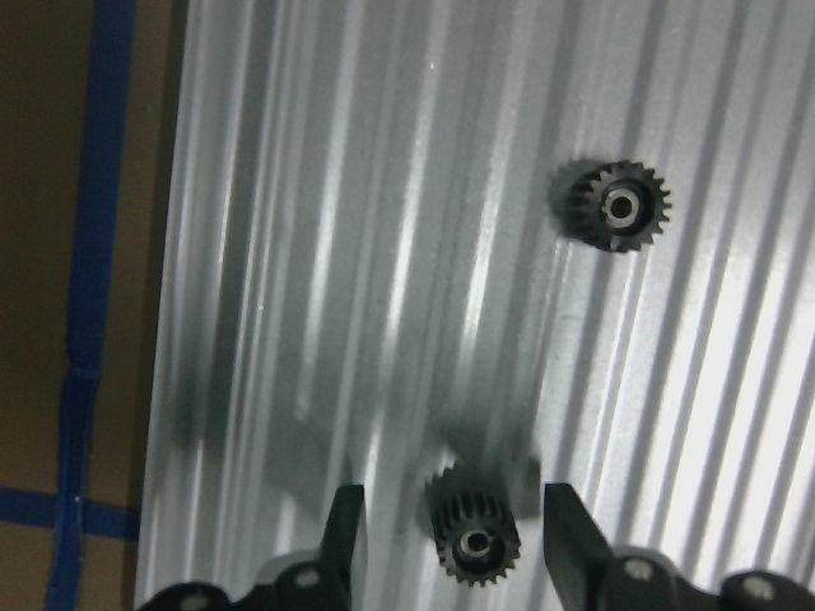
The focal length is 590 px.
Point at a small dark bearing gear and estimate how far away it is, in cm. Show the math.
Pixel: (615, 206)
Opposite edges: (597, 248), (639, 163)
Apparent span = sqrt((639 - 597)^2 + (248 - 163)^2) = 95 px
True span ≈ 2.1 cm
Distance from the camera = focal length * true span / apparent span = 590 * 2.1 / 95 = 13.0 cm
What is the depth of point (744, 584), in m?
0.104
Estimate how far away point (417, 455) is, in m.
0.157
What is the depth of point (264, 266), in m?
0.148
